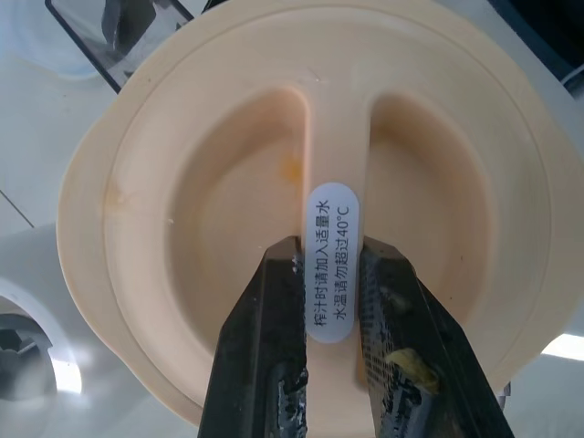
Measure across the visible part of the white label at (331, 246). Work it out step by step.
Physical span ≈ 4.1 cm
Edge pixels: (328, 342), (333, 183)
Span in the image = √((333 − 328)² + (342 − 183)²) = 159 px
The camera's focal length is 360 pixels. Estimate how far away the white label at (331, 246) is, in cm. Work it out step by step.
Distance from the camera = focal length × physical span ÷ span in the image = 360 × 4.1 ÷ 159 = 9.3 cm
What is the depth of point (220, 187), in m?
0.11
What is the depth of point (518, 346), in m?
0.10
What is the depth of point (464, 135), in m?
0.10
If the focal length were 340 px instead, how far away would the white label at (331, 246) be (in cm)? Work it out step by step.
Distance from the camera = focal length × physical span ÷ span in the image = 340 × 4.1 ÷ 159 = 8.8 cm
